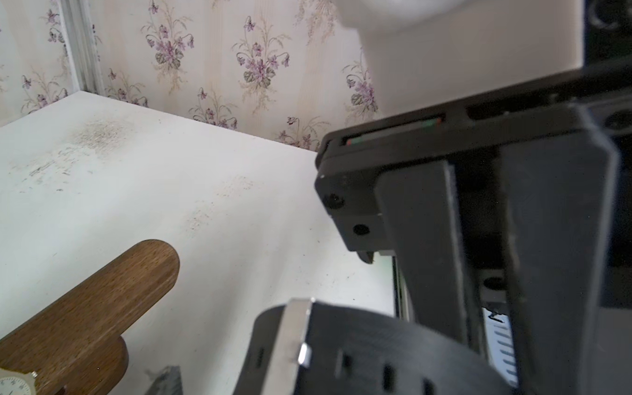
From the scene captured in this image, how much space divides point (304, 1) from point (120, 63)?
45.3cm

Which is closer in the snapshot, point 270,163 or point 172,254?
point 172,254

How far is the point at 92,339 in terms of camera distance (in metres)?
0.21

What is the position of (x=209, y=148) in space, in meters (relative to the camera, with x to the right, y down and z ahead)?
(-0.207, -0.088, 0.579)

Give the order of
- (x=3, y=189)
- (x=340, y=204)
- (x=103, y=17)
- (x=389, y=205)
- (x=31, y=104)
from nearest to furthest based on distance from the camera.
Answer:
(x=389, y=205) → (x=340, y=204) → (x=3, y=189) → (x=31, y=104) → (x=103, y=17)

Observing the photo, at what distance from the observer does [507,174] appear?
8.8cm

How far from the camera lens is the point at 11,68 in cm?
52.3

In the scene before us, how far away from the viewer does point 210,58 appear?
2.164 ft

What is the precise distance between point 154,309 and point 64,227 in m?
0.18

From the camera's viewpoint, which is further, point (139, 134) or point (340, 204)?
point (139, 134)

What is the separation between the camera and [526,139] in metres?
0.09

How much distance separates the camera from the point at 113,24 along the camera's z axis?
64.2cm

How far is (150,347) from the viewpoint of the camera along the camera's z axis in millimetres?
288

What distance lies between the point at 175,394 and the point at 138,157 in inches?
20.66

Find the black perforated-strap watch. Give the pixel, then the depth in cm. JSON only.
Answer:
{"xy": [355, 381], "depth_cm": 6.0}

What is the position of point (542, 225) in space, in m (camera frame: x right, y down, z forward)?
(0.050, 0.006, 0.081)

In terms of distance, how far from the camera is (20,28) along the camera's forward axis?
52.7 cm

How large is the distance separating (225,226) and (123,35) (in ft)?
1.75

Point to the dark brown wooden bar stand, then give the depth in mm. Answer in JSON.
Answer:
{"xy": [91, 313], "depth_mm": 218}
